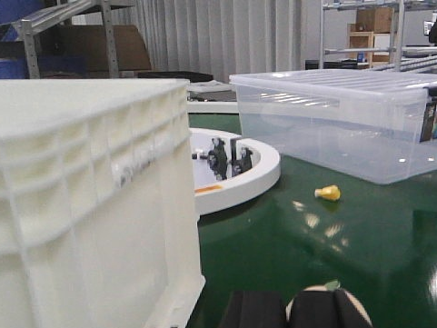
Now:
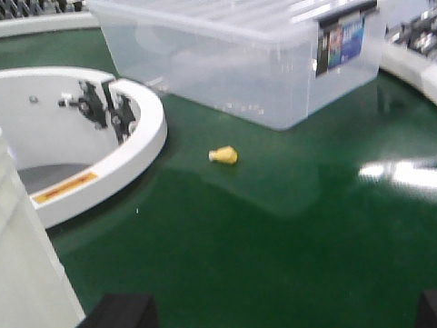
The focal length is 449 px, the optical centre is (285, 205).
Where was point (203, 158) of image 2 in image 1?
[310, 195]
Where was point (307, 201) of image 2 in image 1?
[403, 231]
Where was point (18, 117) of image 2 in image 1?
hidden
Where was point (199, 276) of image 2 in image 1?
[298, 267]
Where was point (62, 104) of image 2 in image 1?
[194, 156]
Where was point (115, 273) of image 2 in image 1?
[226, 256]
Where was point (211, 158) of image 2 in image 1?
[316, 194]
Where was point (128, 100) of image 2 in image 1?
[250, 152]
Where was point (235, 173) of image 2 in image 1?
[336, 208]
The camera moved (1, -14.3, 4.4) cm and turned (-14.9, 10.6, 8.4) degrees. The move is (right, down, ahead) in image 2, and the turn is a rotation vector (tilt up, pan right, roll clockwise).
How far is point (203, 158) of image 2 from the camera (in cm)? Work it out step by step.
Same point in image 1: (310, 195)
Lens distortion: small
With the camera's turn undone = (310, 195) rotated by (14.9, -10.6, -8.4) degrees = (215, 77)
Disparity in y = 77 - 158 = -81 px
Pixels from centre = 77 - 205 = -128 px
Depth = (focal length * move down - pixels from centre * move ahead) / disparity = (449 * (-14.3) - (-128) * 4.4) / (-81) = (-6420.7 - (-563.2)) / (-81) = -5857.5 / (-81) = 72.3 cm
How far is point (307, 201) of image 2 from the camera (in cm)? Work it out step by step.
Same point in image 1: (403, 231)
Lens distortion: small
With the camera's turn undone = (403, 231) rotated by (14.9, -10.6, -8.4) degrees = (313, 103)
Disparity in y = 103 - 201 = -98 px
Pixels from centre = 103 - 205 = -102 px
Depth = (focal length * move down - pixels from centre * move ahead) / disparity = (449 * (-14.3) - (-102) * 4.4) / (-98) = (-6420.7 - (-448.8)) / (-98) = -5971.9 / (-98) = 60.9 cm
